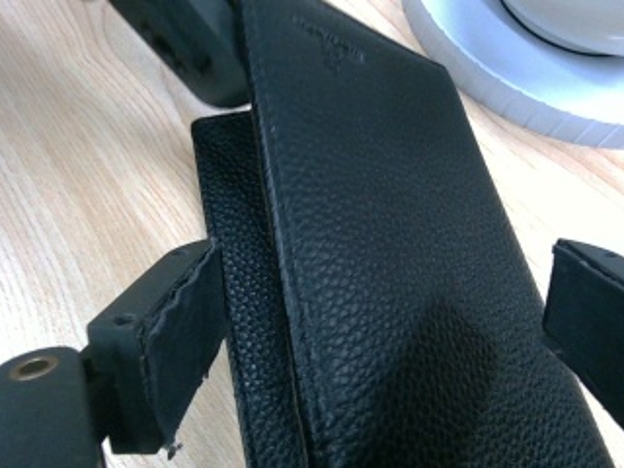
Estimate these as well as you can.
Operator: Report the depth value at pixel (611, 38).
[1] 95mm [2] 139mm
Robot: 2
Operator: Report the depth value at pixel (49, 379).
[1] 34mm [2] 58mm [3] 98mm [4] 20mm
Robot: 2
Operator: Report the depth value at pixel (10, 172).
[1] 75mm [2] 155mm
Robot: 2
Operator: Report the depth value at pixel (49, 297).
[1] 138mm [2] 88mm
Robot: 1
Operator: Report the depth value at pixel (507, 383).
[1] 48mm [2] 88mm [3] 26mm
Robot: 2
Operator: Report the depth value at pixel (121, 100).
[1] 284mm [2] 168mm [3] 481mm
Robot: 2
